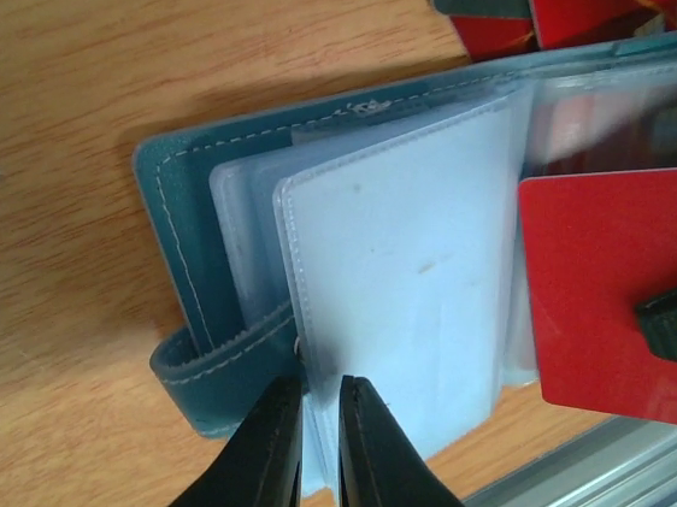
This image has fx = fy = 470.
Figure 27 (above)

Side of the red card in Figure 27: right.
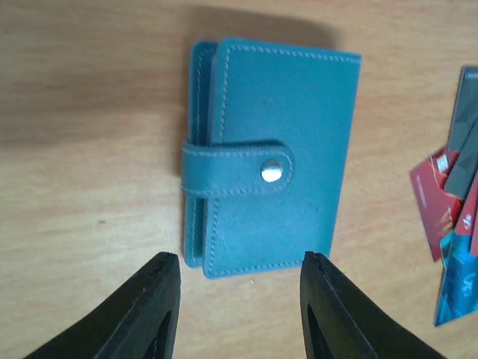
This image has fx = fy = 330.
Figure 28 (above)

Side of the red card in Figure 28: right.
